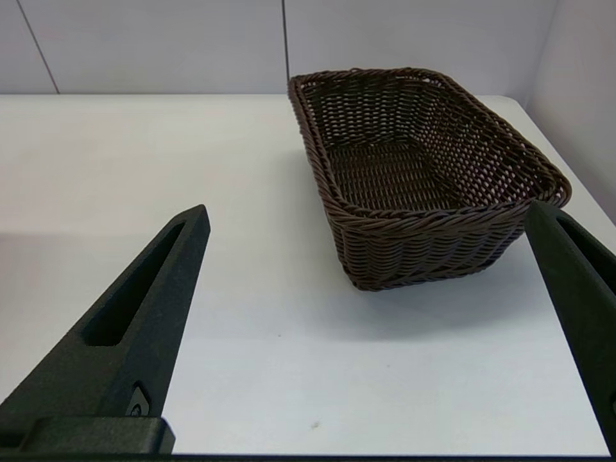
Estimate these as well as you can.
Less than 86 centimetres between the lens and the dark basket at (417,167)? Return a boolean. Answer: true
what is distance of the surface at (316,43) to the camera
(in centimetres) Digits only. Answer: 62.4
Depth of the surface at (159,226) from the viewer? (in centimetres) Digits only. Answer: 42.7
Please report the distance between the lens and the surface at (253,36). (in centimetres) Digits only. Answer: 62.6
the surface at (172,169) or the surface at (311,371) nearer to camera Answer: surface at (311,371)
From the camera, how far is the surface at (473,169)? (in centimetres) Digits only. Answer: 40.4
